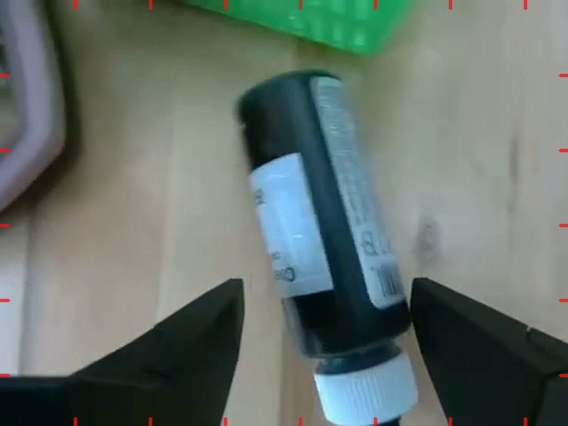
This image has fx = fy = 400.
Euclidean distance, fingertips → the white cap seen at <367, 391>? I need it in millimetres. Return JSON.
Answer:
{"result_mm": 27}
